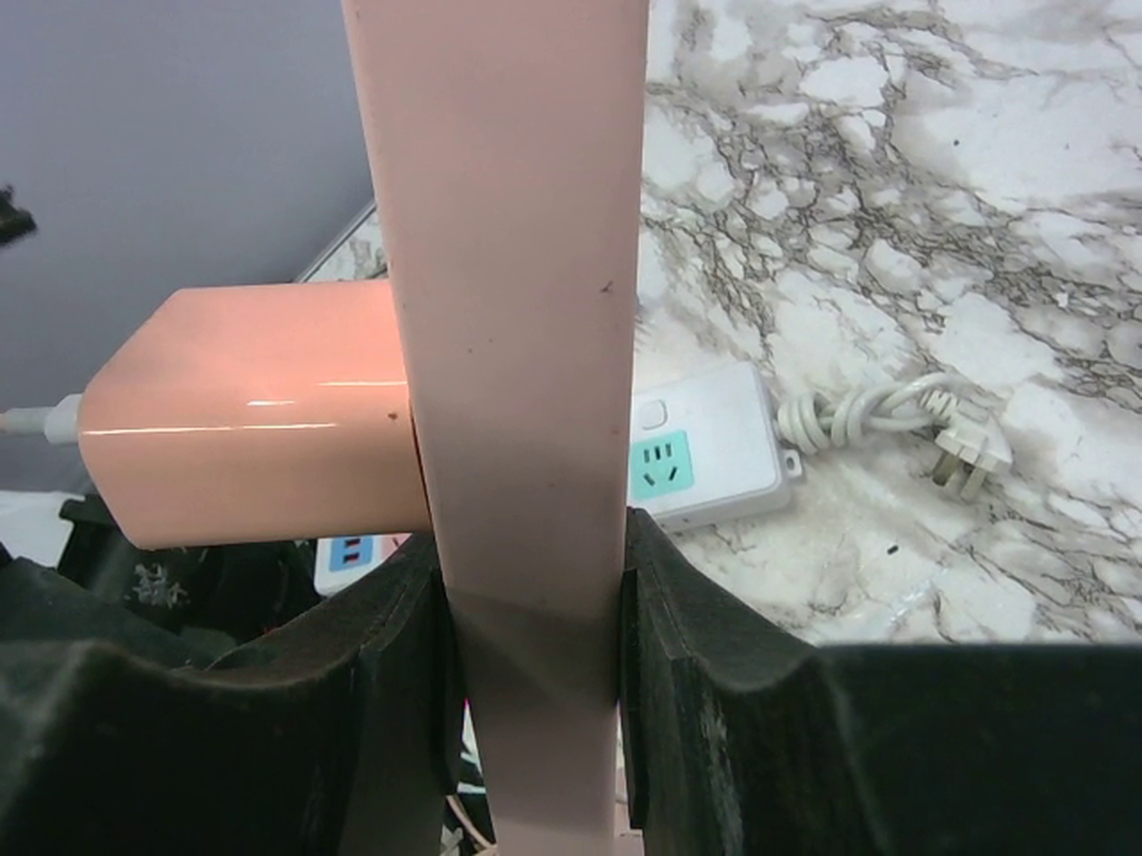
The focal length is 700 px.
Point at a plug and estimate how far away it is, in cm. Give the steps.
Position in the image: (973, 441)
Edge pixels: (941, 433), (1002, 473)
Size in the image = sqrt((1002 - 941)^2 + (473 - 433)^2) = 73 px
Actual size ≈ 3.3 cm
Distance = focal length * actual size / size in the image = 700 * 3.3 / 73 = 31.6 cm
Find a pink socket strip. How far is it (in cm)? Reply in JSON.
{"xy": [502, 106], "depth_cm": 6.5}
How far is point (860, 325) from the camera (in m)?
0.390
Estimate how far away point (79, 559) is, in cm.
37.7
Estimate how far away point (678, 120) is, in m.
0.501
